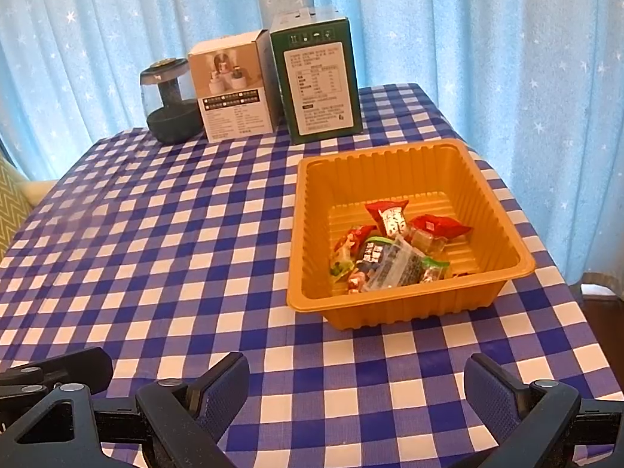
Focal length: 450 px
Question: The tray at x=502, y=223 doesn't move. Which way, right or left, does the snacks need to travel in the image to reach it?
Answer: right

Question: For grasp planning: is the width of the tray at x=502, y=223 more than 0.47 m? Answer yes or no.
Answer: no

